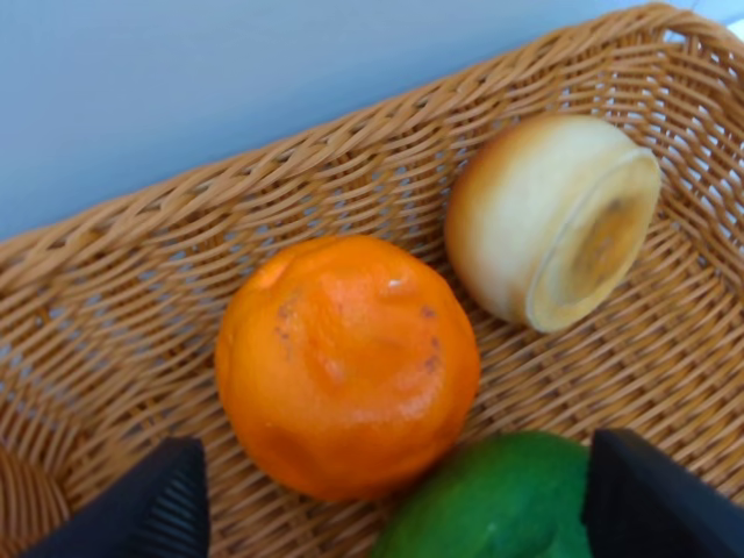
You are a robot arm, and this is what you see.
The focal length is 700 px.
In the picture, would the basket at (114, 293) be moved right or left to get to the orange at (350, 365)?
right

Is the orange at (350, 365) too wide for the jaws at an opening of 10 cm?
no

